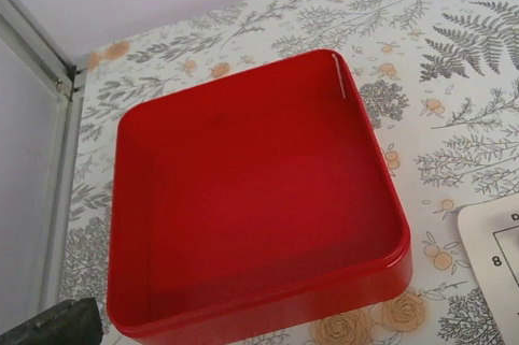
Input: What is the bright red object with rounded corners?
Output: An empty, open tray or box
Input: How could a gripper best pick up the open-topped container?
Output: Pinch one of its side walls
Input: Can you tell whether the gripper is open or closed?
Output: No, too little of the gripper is in view to tell.
Input: Is the red tray @ 249,199 rightward of where the gripper currently is? Yes or no?
Output: No.
